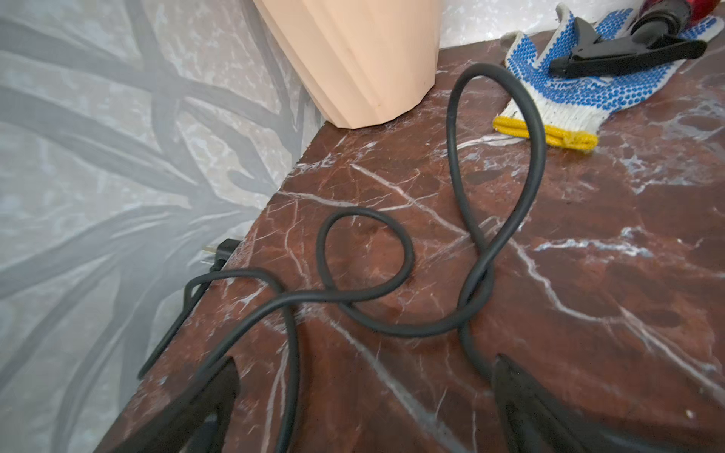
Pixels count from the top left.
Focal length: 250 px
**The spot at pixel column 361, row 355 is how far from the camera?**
6.2 in

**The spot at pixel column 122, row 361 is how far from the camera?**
9.3 in

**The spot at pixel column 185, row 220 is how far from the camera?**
10.7 in

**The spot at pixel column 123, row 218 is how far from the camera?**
9.0 in

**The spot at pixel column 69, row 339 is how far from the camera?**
8.2 in

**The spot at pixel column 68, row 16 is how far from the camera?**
7.2 in

